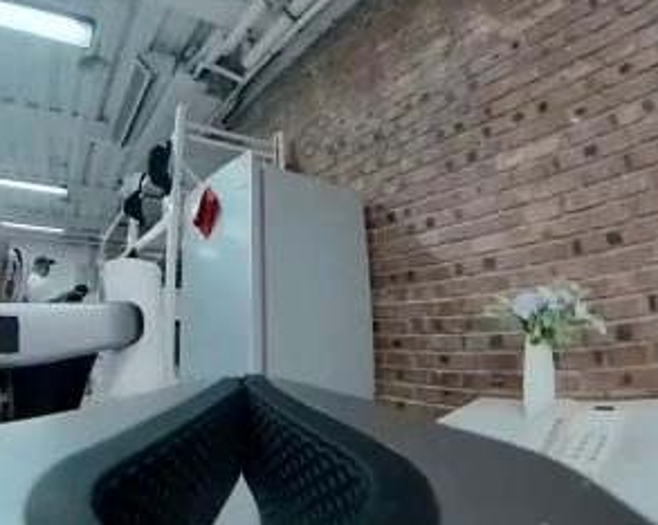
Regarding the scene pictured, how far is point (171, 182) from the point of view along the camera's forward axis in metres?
1.38

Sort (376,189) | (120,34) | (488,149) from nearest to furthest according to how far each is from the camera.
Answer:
1. (488,149)
2. (376,189)
3. (120,34)

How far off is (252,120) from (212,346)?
1.79 m

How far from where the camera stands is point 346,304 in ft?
4.01

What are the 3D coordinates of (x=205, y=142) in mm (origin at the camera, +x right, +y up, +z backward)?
(-589, 587, -1506)

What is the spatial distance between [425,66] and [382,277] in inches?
33.81

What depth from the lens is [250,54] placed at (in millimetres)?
1755

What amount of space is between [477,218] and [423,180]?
0.851 feet

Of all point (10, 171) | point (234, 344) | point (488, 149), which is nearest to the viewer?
point (234, 344)

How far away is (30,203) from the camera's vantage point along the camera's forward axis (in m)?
3.68

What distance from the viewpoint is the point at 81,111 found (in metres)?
2.46

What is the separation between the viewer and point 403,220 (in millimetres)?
1325

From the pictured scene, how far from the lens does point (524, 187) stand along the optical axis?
0.99m

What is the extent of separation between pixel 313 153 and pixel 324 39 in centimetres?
68.8

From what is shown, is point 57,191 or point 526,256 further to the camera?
point 57,191

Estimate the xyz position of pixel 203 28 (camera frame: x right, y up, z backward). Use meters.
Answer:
(-0.819, 1.650, -1.925)

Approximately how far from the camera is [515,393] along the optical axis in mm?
983

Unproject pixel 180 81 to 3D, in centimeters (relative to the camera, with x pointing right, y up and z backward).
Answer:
(-98.8, 125.6, -198.4)

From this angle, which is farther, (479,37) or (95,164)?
(95,164)

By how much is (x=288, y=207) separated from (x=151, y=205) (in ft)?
4.90

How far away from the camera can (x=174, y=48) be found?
2.06 metres

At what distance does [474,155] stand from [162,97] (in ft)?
7.09

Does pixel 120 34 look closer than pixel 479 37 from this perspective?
No
